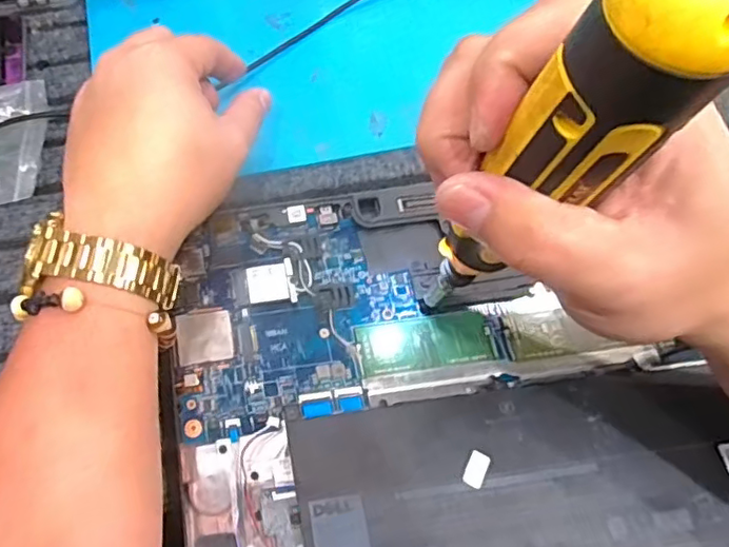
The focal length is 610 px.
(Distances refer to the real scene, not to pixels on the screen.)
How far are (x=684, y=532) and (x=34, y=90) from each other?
44.3 centimetres

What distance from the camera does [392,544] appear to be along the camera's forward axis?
11.70 inches

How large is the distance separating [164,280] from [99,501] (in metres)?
0.098

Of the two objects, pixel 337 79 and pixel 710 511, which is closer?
pixel 710 511

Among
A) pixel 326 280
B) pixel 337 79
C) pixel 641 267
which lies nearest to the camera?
pixel 641 267

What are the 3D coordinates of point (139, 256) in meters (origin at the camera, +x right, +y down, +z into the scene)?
(-0.103, -0.008, 0.264)

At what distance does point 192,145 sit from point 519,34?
16.0 centimetres

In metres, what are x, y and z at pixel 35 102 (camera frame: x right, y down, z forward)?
(-0.222, -0.115, 0.375)

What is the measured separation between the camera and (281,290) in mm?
337

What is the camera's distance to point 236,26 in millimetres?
433

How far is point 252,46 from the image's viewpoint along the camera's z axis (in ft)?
1.387

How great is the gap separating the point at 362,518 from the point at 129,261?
0.533 feet

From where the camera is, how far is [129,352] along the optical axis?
0.255 m

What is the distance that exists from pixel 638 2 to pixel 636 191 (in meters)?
0.077

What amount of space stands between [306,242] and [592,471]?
18.2 cm

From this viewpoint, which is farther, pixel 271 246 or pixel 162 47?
pixel 271 246

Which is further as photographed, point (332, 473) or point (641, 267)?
point (332, 473)

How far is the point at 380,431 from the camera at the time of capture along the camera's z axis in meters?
0.315

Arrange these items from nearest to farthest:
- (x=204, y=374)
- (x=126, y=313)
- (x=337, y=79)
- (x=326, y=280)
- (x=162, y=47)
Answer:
1. (x=126, y=313)
2. (x=162, y=47)
3. (x=204, y=374)
4. (x=326, y=280)
5. (x=337, y=79)

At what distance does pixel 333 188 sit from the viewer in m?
0.388

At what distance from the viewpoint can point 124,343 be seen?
0.834ft

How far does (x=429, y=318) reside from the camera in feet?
1.136

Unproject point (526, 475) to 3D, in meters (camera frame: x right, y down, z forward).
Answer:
(0.073, 0.096, 0.316)
